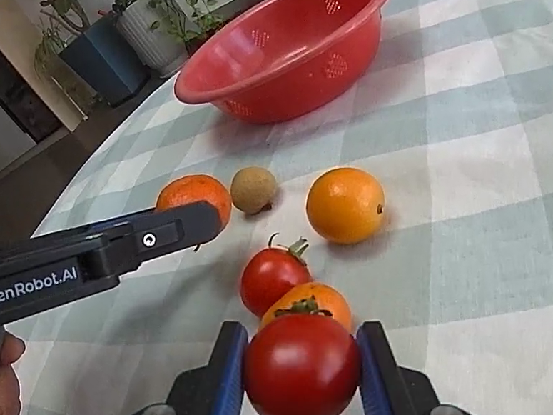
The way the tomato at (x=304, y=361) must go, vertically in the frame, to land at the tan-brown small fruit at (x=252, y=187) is up.
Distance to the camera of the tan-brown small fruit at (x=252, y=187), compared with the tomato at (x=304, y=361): farther.
